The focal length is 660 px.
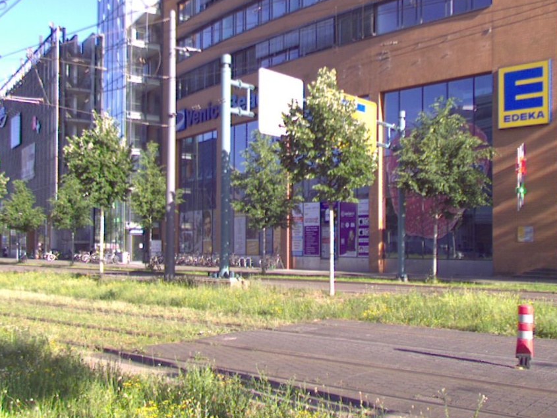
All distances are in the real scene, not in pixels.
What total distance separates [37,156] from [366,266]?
5025cm

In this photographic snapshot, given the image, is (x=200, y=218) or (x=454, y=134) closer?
(x=454, y=134)

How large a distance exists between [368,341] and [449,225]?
25.8 m

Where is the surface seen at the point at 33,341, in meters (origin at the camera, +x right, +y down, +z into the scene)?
(-3.96, 2.08, 10.47)

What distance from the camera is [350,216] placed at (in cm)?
4055

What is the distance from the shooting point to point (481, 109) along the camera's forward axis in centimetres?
3824

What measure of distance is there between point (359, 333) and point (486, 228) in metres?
29.0

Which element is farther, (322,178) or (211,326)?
(322,178)

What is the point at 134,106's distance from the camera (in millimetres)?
60797

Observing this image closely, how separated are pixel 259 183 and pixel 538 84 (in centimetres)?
1463

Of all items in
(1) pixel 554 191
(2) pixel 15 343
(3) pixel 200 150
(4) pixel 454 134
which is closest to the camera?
(2) pixel 15 343

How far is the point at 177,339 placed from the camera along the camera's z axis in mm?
11090

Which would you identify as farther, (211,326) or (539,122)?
(539,122)

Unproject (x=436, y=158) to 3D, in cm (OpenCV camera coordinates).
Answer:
(643, -199, 2719)

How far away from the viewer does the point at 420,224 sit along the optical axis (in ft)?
122

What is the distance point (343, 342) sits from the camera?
36.4ft

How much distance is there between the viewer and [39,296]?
71.1 feet

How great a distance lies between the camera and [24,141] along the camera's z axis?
7922 centimetres

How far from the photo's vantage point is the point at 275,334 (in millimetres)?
11995

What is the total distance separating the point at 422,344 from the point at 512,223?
24.2 metres

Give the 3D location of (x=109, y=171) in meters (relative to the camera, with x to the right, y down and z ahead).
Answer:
(-6.45, -1.40, 24.89)

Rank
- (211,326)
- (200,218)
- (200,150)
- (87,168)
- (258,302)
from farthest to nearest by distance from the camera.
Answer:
(200,150)
(200,218)
(87,168)
(258,302)
(211,326)

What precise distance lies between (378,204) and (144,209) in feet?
48.0
